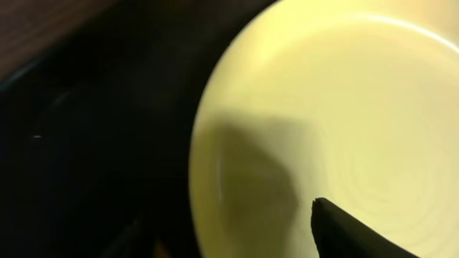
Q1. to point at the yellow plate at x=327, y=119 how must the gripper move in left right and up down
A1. The in-plane displacement between the gripper axis and the yellow plate at x=327, y=119 amounts to 5 cm to the right and 3 cm up.

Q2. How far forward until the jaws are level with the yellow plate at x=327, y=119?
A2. Along the tool axis, the yellow plate at x=327, y=119 sits beyond the tool tip by 3 cm.

